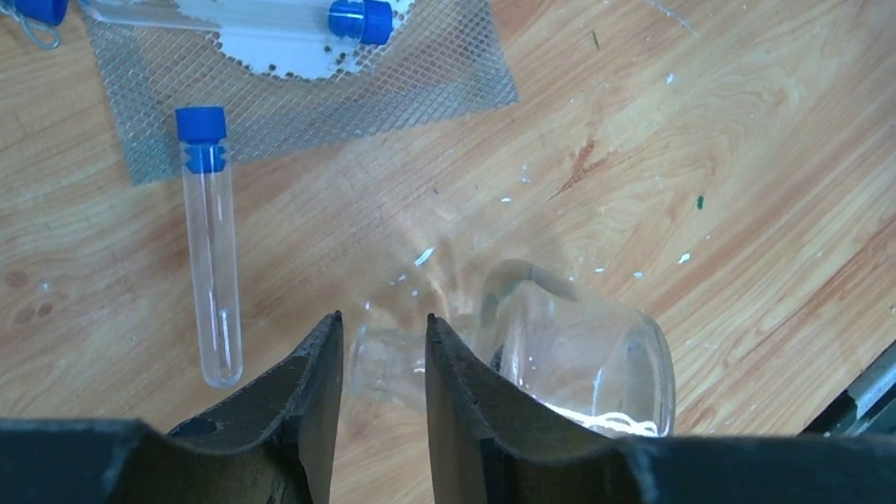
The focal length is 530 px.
(1) If I'm looking into the lens and want the blue cap at <359, 18> moved next to the tiny blue-capped tube at <206, 171>, do I move it to my right or left?
A) right
B) left
Solution: A)
(2) If the blue cap at <359, 18> stays put and the tiny blue-capped tube at <206, 171> is nudged so they touch, which way is the tiny blue-capped tube at <206, 171> nudged, right or left, as the camera sees it?
A) left
B) right
Solution: B)
